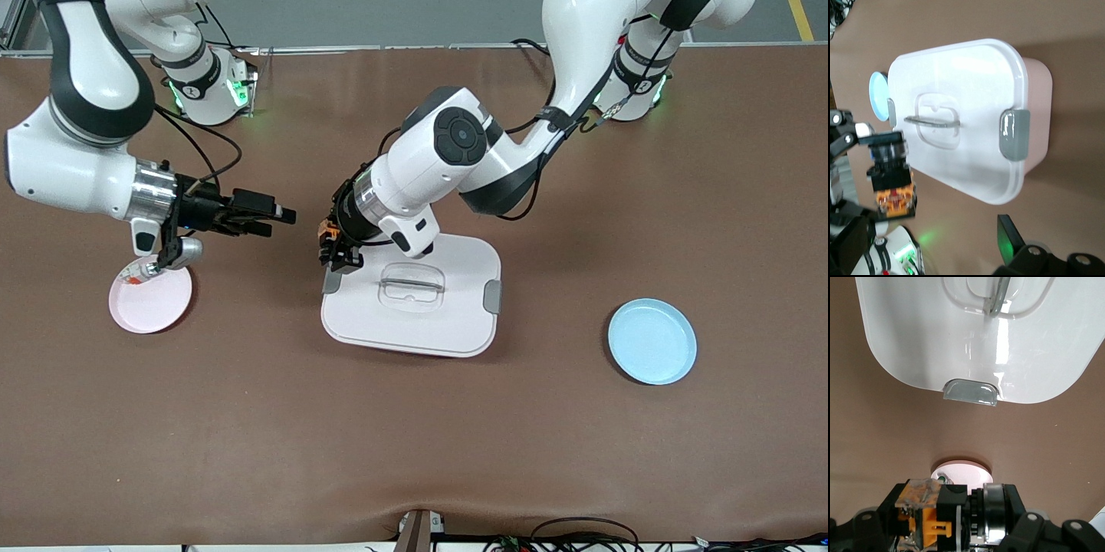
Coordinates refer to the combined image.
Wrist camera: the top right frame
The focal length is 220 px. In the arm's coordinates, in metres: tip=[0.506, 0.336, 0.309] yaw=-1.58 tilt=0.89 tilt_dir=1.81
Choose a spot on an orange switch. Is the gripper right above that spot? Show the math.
Orange switch: pixel (893, 176)
Where the gripper would land: (1086, 136)
Gap right in the picture ≈ -0.037 m
Gap up in the picture ≈ 0.025 m, after correcting for the viewing angle (in raw pixels, the point is below the landing spot)
Picture right, in the arm's axes = (cos(yaw), sin(yaw)) = (cos(-1.58), sin(-1.58)) = (-0.009, -1.000)
Picture up, in the arm's axes = (-sin(yaw), cos(yaw)) = (1.000, -0.009)
Move = gap right × picture right + gap up × picture up = -0.037 × (-0.009, -1.000) + 0.025 × (1.000, -0.009) = (0.025, 0.037) m
Goal = tip + move = (0.506, 0.336) + (0.025, 0.037) = (0.531, 0.373) m
Distance to move = √(0.025² + 0.037²) = 0.045 m
Lined up (within 0.02 m)? 0.045 ≥ 0.02, so no
